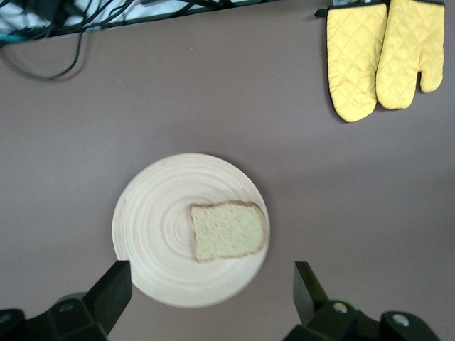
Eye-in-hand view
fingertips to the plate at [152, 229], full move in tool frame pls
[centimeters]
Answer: left 14.6; down 8.4; forward 38.4
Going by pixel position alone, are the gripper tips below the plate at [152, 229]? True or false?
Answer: true
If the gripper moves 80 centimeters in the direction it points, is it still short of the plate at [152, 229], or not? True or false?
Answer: false
